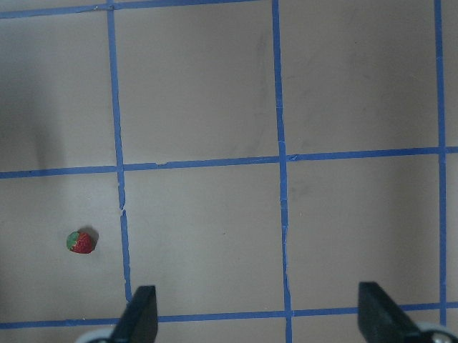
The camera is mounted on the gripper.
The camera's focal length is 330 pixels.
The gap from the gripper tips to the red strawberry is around 39.0 centimetres.
